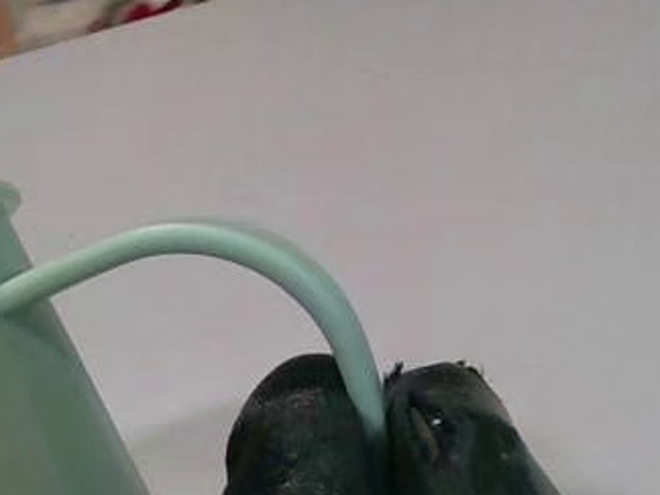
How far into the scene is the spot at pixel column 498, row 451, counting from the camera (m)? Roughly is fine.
~0.07 metres

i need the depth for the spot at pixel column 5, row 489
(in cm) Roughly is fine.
~9 centimetres

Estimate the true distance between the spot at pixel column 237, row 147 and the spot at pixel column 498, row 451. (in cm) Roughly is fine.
~30 centimetres

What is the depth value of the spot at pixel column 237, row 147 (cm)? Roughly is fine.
~37 centimetres

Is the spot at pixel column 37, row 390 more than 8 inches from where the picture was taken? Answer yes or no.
no

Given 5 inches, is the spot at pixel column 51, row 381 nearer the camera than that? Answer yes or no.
yes

